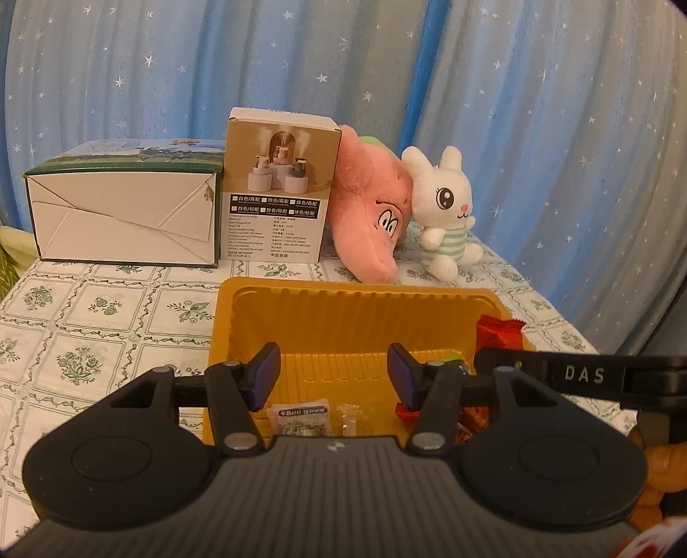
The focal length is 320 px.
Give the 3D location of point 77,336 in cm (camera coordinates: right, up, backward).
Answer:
(-25.6, -6.4, -23.7)

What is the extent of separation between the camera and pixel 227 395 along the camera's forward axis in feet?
0.258

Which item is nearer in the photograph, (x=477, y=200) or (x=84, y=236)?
(x=84, y=236)

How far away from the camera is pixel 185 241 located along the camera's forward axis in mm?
354

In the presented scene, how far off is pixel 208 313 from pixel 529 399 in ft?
0.991

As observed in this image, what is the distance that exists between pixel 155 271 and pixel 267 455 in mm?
361

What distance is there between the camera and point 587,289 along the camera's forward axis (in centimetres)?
86.0

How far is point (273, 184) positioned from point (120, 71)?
1.839 ft

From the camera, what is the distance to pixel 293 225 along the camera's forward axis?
0.403 metres

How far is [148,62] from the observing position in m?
0.497

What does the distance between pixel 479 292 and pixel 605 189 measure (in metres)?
0.759

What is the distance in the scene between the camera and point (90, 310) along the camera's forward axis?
269mm

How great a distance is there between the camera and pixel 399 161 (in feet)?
1.452

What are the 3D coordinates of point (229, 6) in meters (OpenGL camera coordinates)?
(-0.229, 0.574, -0.487)

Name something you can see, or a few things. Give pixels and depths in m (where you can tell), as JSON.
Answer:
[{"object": "pink plush", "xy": [369, 210], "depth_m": 0.420}, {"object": "small clear-wrapped sweet", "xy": [350, 419]}, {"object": "yellow plastic tray", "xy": [344, 318], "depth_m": 0.283}, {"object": "brown product box", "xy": [279, 189], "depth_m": 0.373}, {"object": "white printed snack packet", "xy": [301, 419], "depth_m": 0.212}, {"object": "white rabbit plush", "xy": [447, 210], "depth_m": 0.414}]

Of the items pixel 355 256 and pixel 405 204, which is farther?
pixel 405 204

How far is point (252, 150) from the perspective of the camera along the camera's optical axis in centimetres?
34.0

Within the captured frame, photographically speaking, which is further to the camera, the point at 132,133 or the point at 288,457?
the point at 132,133
